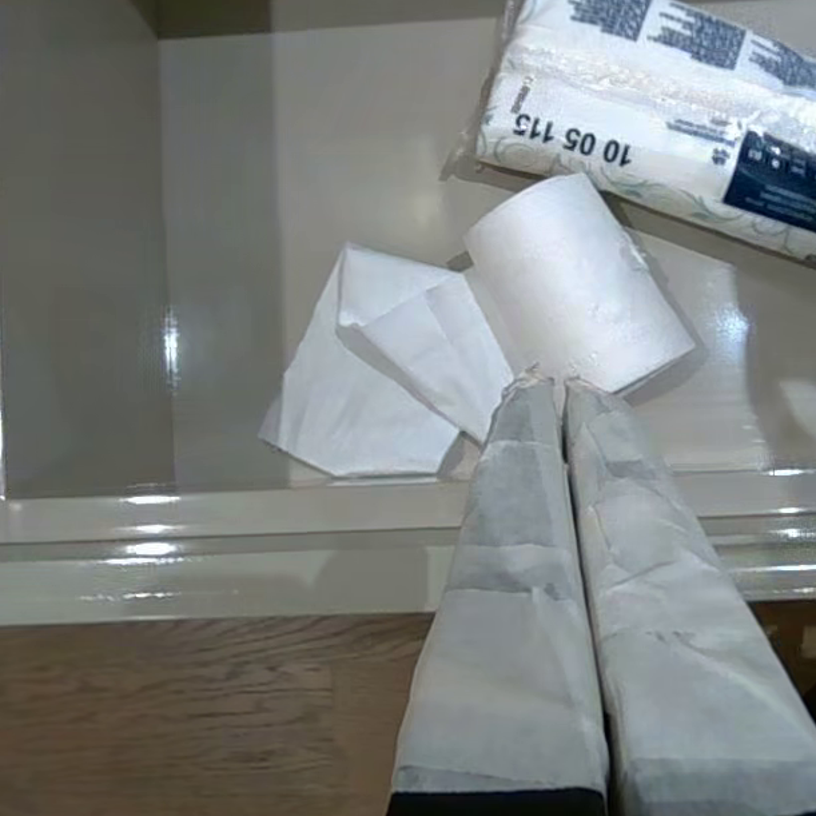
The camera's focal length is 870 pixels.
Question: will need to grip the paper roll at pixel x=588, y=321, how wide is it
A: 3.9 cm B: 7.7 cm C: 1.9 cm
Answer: B

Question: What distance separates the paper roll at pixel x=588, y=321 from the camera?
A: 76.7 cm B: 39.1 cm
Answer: B

